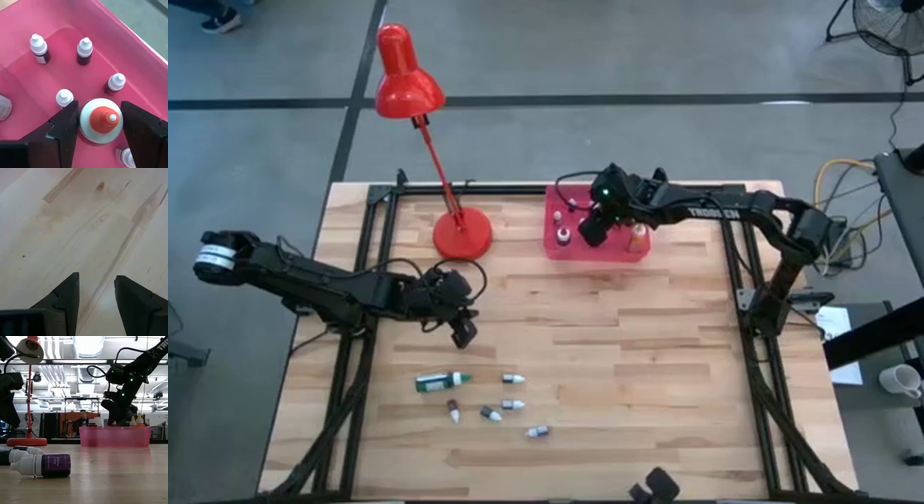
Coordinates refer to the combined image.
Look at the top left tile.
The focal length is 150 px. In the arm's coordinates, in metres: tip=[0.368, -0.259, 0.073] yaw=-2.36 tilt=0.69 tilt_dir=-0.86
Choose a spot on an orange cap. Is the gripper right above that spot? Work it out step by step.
Orange cap: at (101, 123)
Going straight down, the gripper lands at: (103, 109)
Error right in the image: about -0.004 m
Error up in the image: about -0.011 m
Image right, in the arm's axes = (cos(yaw), sin(yaw)) = (cos(-2.36), sin(-2.36)) = (-0.710, -0.704)
Image up, in the arm's axes = (-sin(yaw), cos(yaw)) = (0.704, -0.710)
Move = error right * image right + error up * image up = -0.004 * (-0.710, -0.704) + (-0.011) * (0.704, -0.710) = (-0.005, 0.011) m
New position = tip + move = (0.368, -0.259) + (-0.005, 0.011) = (0.363, -0.248) m
Length of the move = sqrt((-0.005)^2 + 0.011^2) = 0.012 m
Lined up (within 0.02 m)? 0.012 < 0.02, so yes
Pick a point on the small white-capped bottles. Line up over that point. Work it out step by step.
Small white-capped bottles: at (84, 50)
Going straight down, the gripper lands at: (103, 109)
Error right in the image: about -0.014 m
Error up in the image: about 0.071 m
Image right, in the arm's axes = (cos(yaw), sin(yaw)) = (cos(-2.36), sin(-2.36)) = (-0.710, -0.704)
Image up, in the arm's axes = (-sin(yaw), cos(yaw)) = (0.704, -0.710)
Move = error right * image right + error up * image up = -0.014 * (-0.710, -0.704) + 0.071 * (0.704, -0.710) = (0.060, -0.041) m
New position = tip + move = (0.368, -0.259) + (0.060, -0.041) = (0.428, -0.300) m
Length of the move = sqrt(0.060^2 + (-0.041)^2) = 0.073 m
Lined up already (within 0.02 m)? 0.073 >= 0.02, so no
